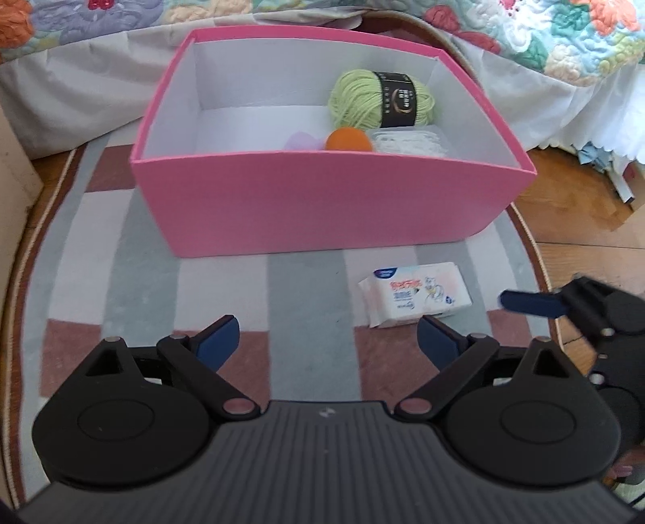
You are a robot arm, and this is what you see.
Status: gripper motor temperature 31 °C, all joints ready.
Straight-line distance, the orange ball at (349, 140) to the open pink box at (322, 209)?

81 mm.

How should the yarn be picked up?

Grip it gently around the middle so the strands don't snag or unravel.

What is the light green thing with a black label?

It is a ball of yarn.

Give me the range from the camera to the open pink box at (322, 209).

196 mm.

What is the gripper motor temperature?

The gripper motor temperature is 31 °C.

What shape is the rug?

The rug looks round, with a curved striped border.

